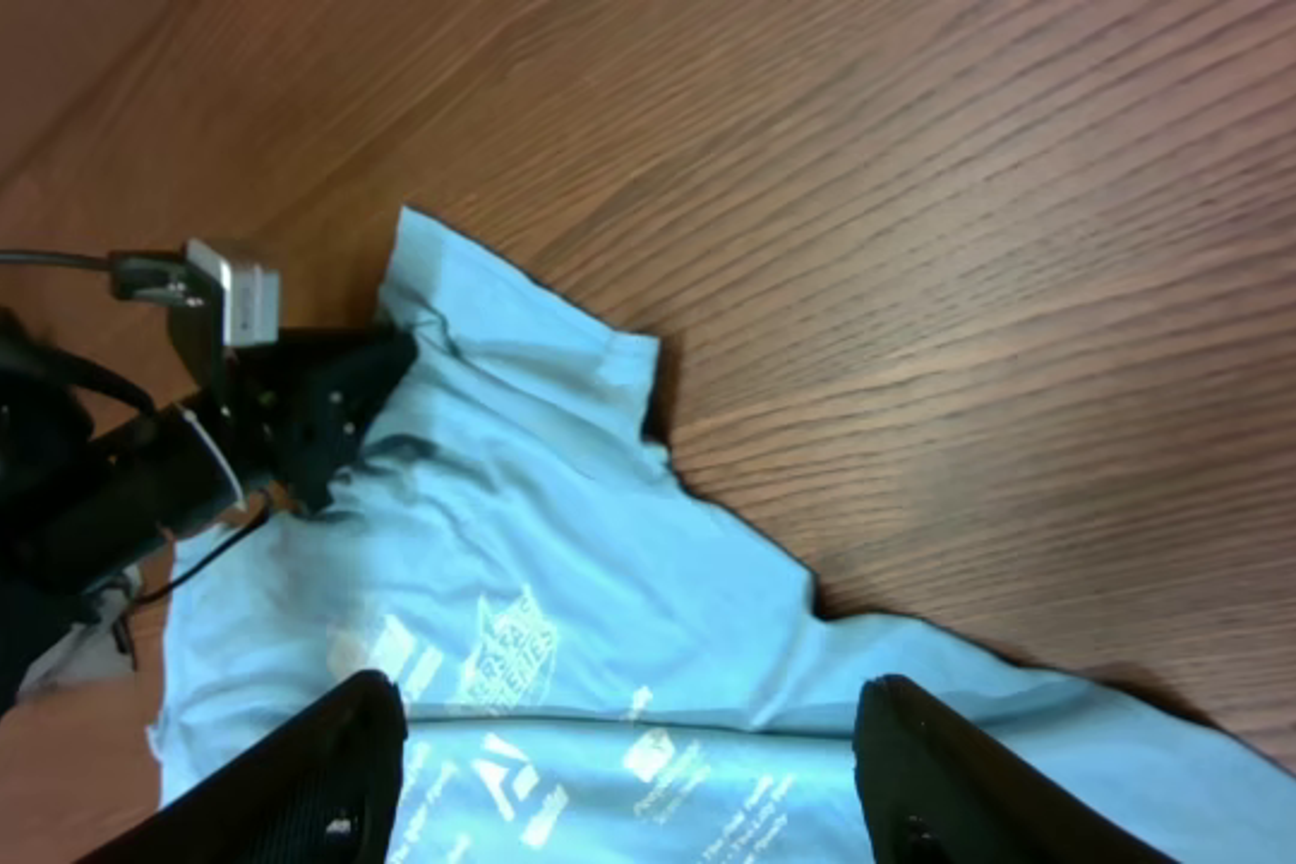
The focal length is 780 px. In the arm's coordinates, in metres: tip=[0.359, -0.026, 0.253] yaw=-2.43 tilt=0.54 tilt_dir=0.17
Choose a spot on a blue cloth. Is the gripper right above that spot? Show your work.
Blue cloth: pixel (589, 627)
Where the gripper would land: (916, 425)
Offset right in the picture ~ -0.160 m
Offset up in the picture ~ -0.122 m
Picture right, in the arm's axes = (cos(yaw), sin(yaw)) = (cos(-2.43), sin(-2.43)) = (-0.757, -0.653)
Picture up, in the arm's axes = (-sin(yaw), cos(yaw)) = (0.653, -0.757)
Move = offset right * picture right + offset up * picture up = -0.160 * (-0.757, -0.653) + (-0.122) * (0.653, -0.757) = (0.041, 0.197) m
Goal = tip + move = (0.359, -0.026) + (0.041, 0.197) = (0.400, 0.171) m
Length of the move = sqrt(0.041**2 + 0.197**2) = 0.201 m
Lined up (within 0.02 m)? 0.201 >= 0.02, so no
